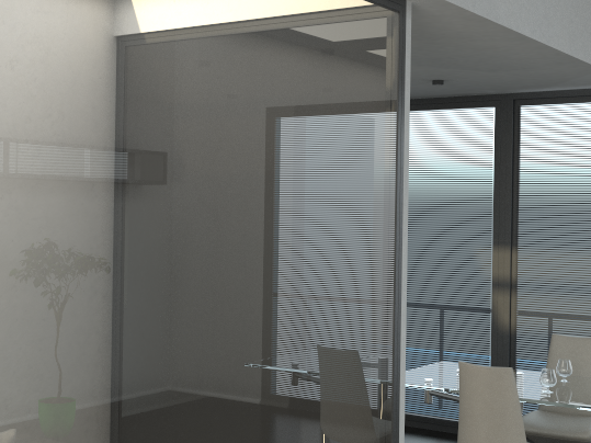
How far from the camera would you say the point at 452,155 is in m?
7.84

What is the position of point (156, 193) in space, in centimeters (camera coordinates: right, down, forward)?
(-43, -9, 300)

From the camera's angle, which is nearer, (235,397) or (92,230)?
(92,230)

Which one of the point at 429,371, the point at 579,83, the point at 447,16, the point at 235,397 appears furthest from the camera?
the point at 579,83

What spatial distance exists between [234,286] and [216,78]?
71cm

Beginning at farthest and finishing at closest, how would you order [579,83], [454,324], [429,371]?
[454,324], [579,83], [429,371]

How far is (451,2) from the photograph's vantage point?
4.36 metres

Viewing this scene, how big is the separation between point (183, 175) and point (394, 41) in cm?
154

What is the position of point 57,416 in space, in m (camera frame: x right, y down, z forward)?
(-0.66, 0.54, 2.68)

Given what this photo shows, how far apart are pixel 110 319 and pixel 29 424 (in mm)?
392

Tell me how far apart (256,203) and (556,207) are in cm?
445

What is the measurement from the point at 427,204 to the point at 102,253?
17.7 feet

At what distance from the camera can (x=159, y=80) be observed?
2997mm

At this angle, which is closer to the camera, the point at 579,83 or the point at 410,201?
the point at 579,83

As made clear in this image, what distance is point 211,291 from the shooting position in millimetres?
3228

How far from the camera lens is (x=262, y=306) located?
347 centimetres

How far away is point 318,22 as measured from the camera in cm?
374

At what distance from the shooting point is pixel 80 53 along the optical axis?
272 centimetres

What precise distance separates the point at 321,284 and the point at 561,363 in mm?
2717

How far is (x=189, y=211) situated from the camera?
313 cm

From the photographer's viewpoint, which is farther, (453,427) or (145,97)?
(453,427)

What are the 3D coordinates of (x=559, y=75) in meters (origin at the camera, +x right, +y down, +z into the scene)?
(1.78, -0.99, 6.54)

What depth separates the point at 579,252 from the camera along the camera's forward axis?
7250mm
